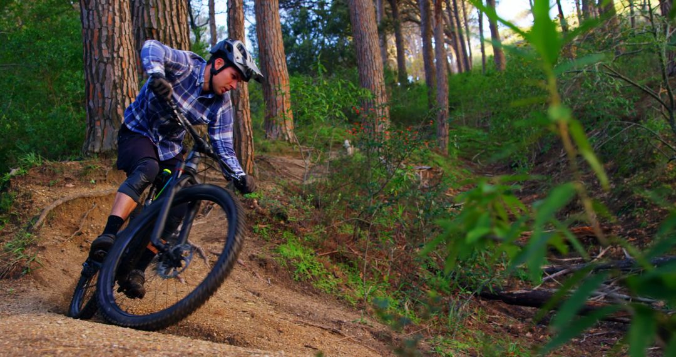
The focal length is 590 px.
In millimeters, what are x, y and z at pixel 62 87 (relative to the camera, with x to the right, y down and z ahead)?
(-4827, -1584, 10258)

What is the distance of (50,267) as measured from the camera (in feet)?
17.7

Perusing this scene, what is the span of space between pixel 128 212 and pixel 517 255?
3.46m

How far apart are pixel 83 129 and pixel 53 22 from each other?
18.5 feet

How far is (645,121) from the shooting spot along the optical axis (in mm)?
11438

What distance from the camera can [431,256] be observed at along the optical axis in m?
7.43

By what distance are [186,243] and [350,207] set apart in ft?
14.0

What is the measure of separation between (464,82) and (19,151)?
22.1 metres

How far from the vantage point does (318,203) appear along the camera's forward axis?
7992 millimetres

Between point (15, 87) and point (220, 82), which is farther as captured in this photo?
point (15, 87)

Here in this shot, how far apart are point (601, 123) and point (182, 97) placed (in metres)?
8.05

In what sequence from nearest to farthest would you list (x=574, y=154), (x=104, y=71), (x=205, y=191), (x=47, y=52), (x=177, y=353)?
(x=574, y=154) → (x=177, y=353) → (x=205, y=191) → (x=104, y=71) → (x=47, y=52)

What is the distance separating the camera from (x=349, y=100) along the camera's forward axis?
8.47m

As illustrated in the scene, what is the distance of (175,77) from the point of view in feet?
14.1

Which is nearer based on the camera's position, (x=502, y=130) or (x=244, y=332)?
(x=244, y=332)

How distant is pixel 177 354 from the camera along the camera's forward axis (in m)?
3.02

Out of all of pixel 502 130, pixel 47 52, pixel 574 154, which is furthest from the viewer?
pixel 502 130

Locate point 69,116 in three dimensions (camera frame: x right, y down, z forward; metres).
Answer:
(-3.95, -0.91, 8.62)

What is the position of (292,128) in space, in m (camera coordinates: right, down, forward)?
(-0.86, -0.96, 11.14)

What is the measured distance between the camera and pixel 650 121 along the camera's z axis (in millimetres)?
10234

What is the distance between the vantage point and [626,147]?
1041cm

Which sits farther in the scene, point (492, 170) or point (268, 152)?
point (492, 170)

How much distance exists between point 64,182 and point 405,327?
168 inches
